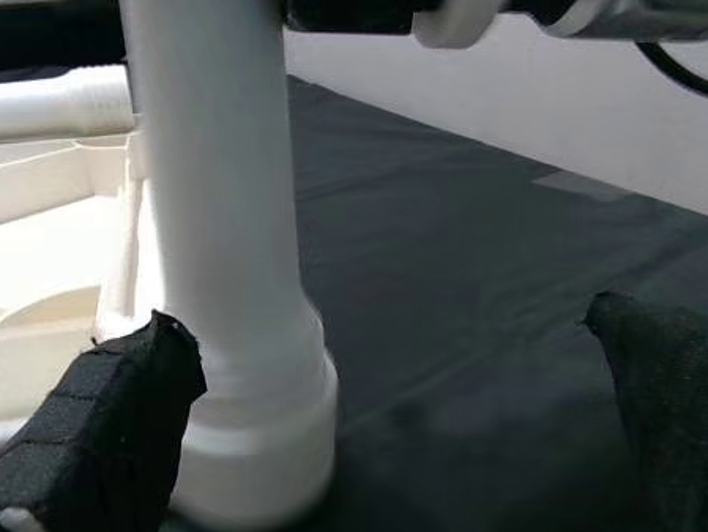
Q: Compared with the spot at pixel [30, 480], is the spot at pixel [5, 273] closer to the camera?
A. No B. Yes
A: A. No
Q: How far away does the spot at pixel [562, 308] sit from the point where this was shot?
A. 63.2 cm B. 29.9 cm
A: B. 29.9 cm
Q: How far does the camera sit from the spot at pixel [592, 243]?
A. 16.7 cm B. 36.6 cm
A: B. 36.6 cm
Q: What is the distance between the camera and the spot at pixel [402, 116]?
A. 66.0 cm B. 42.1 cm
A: A. 66.0 cm
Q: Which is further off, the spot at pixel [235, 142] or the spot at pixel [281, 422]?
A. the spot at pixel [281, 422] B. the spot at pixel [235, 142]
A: A. the spot at pixel [281, 422]
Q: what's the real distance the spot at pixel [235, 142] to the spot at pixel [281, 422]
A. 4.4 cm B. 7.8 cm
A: B. 7.8 cm
